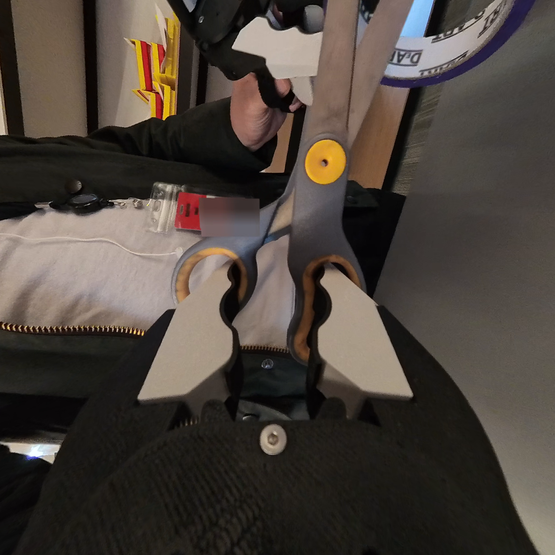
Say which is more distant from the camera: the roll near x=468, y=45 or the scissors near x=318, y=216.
The roll
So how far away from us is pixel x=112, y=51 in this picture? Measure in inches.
57.5 in
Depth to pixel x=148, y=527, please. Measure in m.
0.039 m
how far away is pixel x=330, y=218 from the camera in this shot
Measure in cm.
10.4 cm
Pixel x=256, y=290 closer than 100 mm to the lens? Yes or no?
No
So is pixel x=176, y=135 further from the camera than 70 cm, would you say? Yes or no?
No
